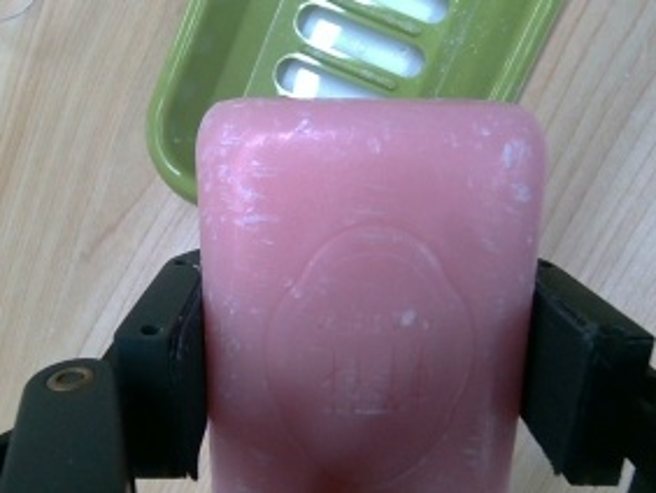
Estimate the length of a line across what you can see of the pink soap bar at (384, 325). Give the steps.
True size: about 5.3 cm
Edges: (208, 325), (526, 325)
Size in the image = 526 - 208 = 318 px
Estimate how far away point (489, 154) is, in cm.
7.5
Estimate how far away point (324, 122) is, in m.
0.075
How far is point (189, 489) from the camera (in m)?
0.198
